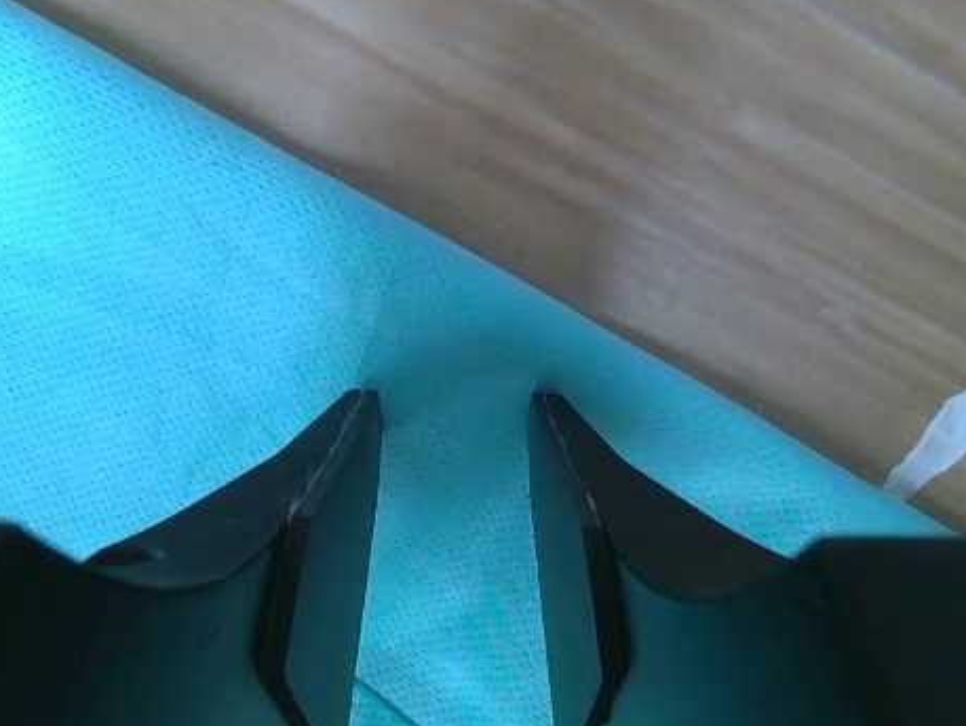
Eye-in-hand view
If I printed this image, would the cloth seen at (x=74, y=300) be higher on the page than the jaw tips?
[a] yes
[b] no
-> [a] yes
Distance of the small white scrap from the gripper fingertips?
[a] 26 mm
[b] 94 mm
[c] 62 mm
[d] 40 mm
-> [b] 94 mm
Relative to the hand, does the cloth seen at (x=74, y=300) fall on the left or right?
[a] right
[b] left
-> [b] left
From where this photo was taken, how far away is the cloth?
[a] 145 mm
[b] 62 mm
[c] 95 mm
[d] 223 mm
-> [a] 145 mm
